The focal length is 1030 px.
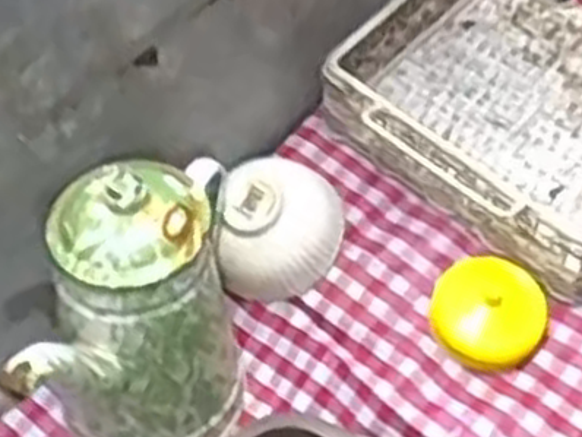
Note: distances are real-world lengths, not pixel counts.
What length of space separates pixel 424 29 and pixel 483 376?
0.32 metres

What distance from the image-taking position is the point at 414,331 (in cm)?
75.0

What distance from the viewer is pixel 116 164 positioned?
63.9 cm

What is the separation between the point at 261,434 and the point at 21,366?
22.5 centimetres

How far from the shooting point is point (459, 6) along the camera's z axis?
2.991 ft

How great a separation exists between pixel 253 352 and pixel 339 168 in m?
0.16

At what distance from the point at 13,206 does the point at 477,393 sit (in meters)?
0.34

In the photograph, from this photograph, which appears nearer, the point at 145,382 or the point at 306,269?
the point at 145,382

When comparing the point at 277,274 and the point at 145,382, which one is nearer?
the point at 145,382

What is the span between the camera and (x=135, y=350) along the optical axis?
644 mm

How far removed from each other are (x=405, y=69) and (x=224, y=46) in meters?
0.23

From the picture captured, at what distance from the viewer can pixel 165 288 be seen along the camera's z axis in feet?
2.02

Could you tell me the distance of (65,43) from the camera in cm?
57.9

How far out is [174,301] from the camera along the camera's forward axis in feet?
2.05

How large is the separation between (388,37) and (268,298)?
0.25 metres

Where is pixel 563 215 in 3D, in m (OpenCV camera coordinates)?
(0.214, -0.002, 0.798)

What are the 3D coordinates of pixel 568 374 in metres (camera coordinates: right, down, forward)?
(0.196, 0.110, 0.727)

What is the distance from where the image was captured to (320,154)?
83.5 cm

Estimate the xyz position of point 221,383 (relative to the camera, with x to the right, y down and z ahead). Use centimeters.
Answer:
(-4.7, 11.3, 71.8)

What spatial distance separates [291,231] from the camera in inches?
30.08
